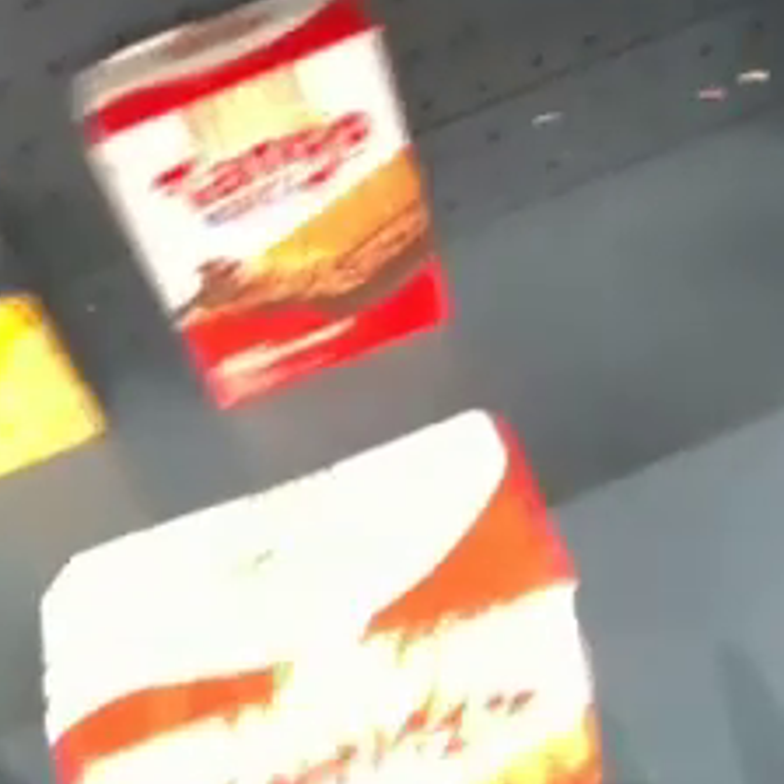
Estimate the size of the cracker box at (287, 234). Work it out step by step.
Real size ≈ 13.9 cm
Endpoints: (206, 21), (336, 361)
Size in pixels = √((336 − 206)² + (361 − 21)²) = 364 px
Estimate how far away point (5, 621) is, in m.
0.408
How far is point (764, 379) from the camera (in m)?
0.402
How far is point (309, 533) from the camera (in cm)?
21.8
